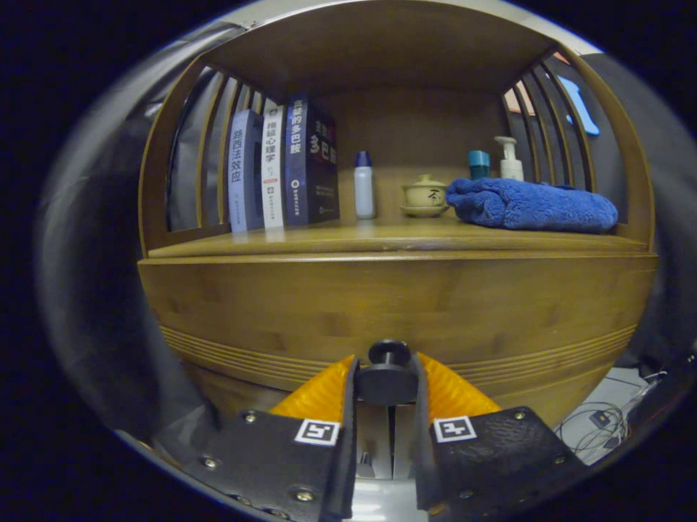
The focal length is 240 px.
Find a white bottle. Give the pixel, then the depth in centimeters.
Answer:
(364, 184), 38.6 centimeters

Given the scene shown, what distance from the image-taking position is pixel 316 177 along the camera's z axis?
1.231ft

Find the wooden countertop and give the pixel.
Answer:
[351,235]

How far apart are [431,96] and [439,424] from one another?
617 mm

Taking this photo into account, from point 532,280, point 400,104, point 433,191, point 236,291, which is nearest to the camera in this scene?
point 532,280

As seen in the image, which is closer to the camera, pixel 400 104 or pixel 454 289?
pixel 454 289

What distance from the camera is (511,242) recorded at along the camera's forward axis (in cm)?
12.5

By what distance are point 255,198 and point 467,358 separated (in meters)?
0.383

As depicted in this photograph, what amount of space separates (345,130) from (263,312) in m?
0.482

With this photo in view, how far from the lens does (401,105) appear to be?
1.360ft

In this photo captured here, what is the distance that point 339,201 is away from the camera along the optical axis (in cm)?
50.4

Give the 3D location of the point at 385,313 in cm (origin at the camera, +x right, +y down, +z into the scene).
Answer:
(2.2, 3.7, 14.2)

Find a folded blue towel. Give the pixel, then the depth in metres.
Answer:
[529,204], 0.151 metres

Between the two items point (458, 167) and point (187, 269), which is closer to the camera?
point (187, 269)

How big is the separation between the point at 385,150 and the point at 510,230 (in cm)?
38.2

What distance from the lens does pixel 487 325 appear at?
0.130 m

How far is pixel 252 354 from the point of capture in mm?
173

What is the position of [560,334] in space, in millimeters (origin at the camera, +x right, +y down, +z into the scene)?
(155, 63, 116)

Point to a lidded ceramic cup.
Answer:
(425, 196)

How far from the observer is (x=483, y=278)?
12.4 cm

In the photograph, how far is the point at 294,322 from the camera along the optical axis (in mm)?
158
